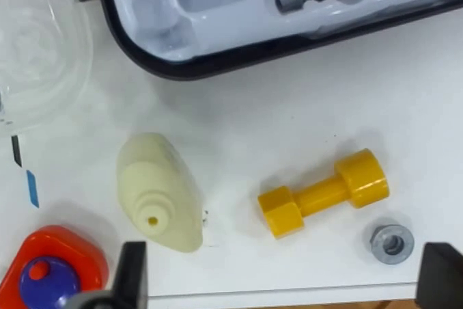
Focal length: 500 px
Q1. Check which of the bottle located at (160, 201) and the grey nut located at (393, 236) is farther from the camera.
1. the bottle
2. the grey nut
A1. 2

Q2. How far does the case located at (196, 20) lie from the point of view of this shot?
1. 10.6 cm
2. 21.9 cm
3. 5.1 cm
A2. 2

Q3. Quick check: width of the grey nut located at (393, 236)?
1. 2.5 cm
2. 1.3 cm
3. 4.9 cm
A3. 1

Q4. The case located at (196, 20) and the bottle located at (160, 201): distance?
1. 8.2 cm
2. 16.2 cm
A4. 1

